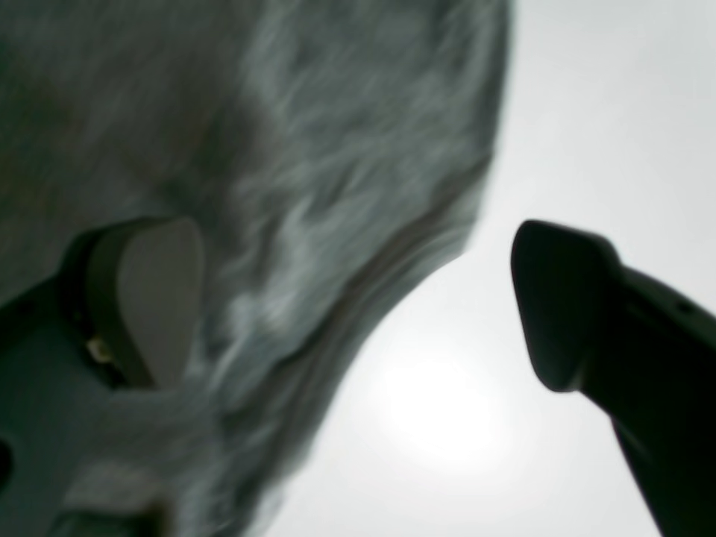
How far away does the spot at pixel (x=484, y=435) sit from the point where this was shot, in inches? 9.4in.
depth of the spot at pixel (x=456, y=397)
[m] 0.235m.
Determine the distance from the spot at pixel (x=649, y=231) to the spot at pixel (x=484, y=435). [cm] 16.5cm.
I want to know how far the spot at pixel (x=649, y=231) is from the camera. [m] 0.259m.
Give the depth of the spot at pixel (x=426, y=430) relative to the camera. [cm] 23.1cm.
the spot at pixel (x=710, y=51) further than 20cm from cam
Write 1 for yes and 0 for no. 1
